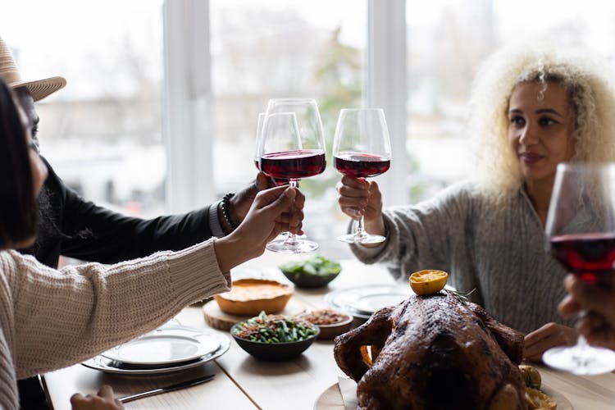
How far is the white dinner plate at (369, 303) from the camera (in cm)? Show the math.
Edges: (326, 303), (413, 293)
Actual size ≈ 25.8 cm
Size in pixels = √((413 - 326)² + (303 - 293)²) = 88 px
Focal length ≈ 690 px
Depth = focal length × actual size / size in pixels = 690 × 25.8 / 88 = 202.3 cm
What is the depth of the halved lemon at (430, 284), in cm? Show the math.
Edges: (409, 281), (447, 281)
Actual size ≈ 7.5 cm
Size in pixels = 447 - 409 = 38 px
Depth = focal length × actual size / size in pixels = 690 × 7.5 / 38 = 136.2 cm
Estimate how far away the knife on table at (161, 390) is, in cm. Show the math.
Edges: (120, 401), (214, 377)
Actual size ≈ 20.6 cm
Size in pixels = √((214 - 120)² + (401 - 377)²) = 97 px
Depth = focal length × actual size / size in pixels = 690 × 20.6 / 97 = 146.5 cm
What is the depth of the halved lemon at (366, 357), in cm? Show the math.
Edges: (366, 345), (368, 366)
Actual size ≈ 4.3 cm
Size in pixels = √((368 - 366)² + (366 - 345)²) = 21 px
Depth = focal length × actual size / size in pixels = 690 × 4.3 / 21 = 141.3 cm
